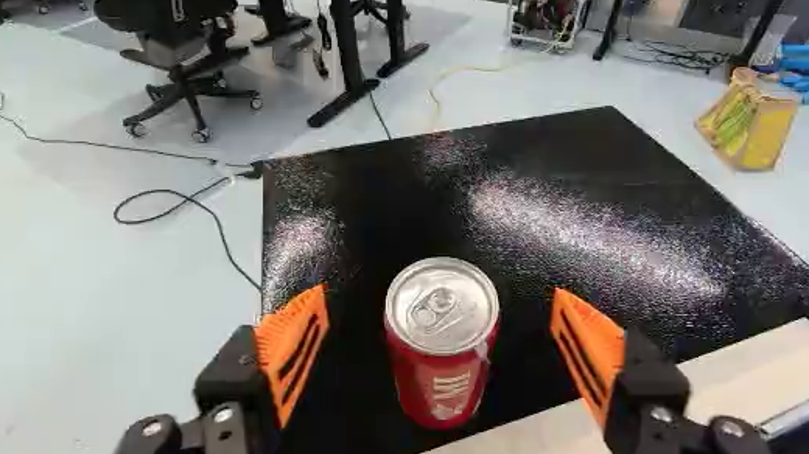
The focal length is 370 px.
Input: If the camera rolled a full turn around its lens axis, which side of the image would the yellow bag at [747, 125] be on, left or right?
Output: right
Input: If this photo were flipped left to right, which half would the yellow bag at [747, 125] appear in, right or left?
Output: left
